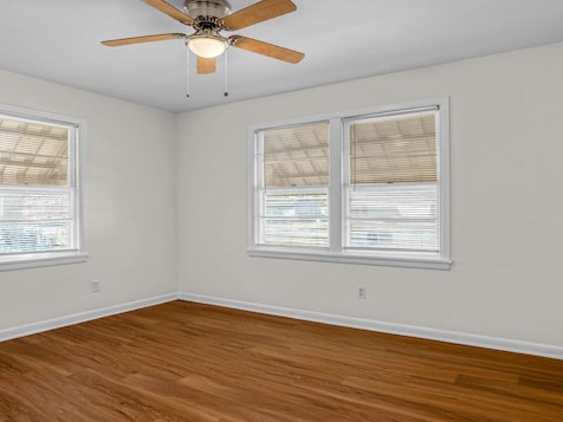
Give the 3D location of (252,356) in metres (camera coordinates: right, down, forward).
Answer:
(-0.24, 1.18, 3.46)

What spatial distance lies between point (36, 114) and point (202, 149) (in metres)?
1.89

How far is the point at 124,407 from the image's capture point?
2.58 metres

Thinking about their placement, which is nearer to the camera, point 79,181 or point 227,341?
point 227,341

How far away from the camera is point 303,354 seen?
3514mm

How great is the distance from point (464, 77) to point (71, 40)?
324cm

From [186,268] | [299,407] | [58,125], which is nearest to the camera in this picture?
[299,407]

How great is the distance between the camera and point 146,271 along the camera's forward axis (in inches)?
208

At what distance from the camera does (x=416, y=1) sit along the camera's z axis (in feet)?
8.67

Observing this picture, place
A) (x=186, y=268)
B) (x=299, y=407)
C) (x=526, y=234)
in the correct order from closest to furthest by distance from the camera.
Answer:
1. (x=299, y=407)
2. (x=526, y=234)
3. (x=186, y=268)

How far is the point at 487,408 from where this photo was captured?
2534 millimetres

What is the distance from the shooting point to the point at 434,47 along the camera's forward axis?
3.38m

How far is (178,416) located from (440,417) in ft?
4.93

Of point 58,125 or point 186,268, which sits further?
point 186,268

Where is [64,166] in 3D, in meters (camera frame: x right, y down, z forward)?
(-2.32, -0.48, 4.52)

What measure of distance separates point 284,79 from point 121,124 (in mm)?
2069

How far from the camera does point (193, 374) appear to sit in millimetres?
3100

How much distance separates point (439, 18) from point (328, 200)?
2.13 meters

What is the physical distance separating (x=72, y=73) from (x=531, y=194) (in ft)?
13.8

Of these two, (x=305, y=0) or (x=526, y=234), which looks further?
(x=526, y=234)

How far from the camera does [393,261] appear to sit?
4.03m

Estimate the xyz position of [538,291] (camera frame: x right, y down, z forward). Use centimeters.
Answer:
(205, 64, 339)

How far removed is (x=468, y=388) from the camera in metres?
2.81
